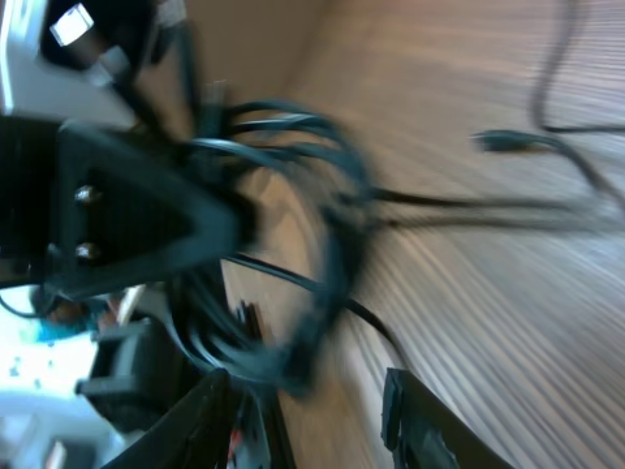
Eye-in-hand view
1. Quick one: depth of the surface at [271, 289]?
Depth: 0.529 m.
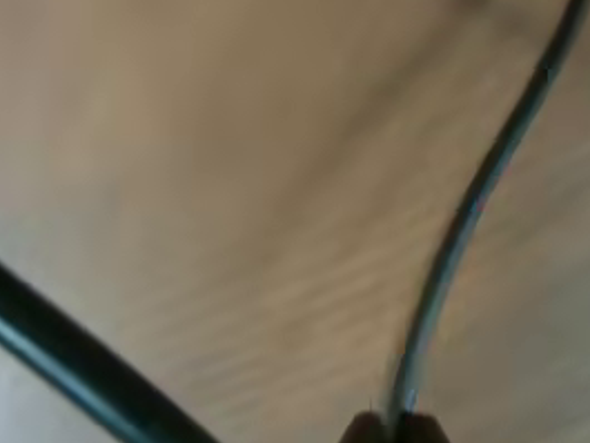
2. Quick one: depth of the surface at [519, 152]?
Depth: 0.148 m.
